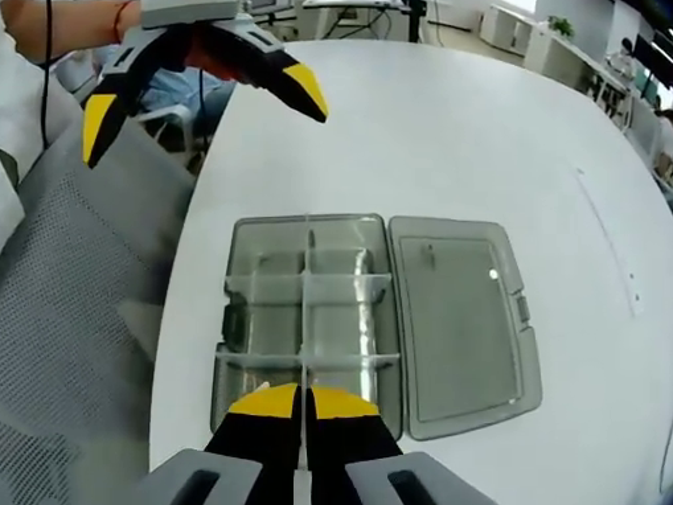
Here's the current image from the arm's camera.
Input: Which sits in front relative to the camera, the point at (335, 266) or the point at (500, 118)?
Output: the point at (335, 266)
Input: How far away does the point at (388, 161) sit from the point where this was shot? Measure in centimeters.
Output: 31.0 centimetres
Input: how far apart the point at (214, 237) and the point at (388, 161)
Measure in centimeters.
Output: 20.8 centimetres
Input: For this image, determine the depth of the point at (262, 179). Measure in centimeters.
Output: 29.6 centimetres
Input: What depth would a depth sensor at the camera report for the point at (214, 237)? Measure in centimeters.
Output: 25.6 centimetres
